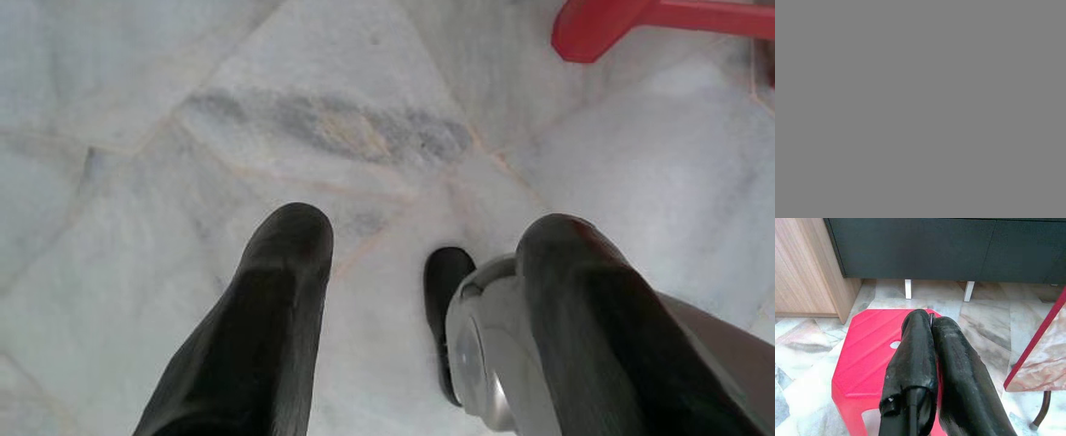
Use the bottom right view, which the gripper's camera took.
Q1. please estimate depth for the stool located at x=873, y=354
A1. Around 0.417 m.

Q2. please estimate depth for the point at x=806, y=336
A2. Around 1.023 m.

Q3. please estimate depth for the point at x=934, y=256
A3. Around 0.942 m.

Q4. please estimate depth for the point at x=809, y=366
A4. Around 0.899 m.

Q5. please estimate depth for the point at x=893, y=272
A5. Around 1.016 m.

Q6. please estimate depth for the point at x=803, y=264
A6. Around 0.813 m.

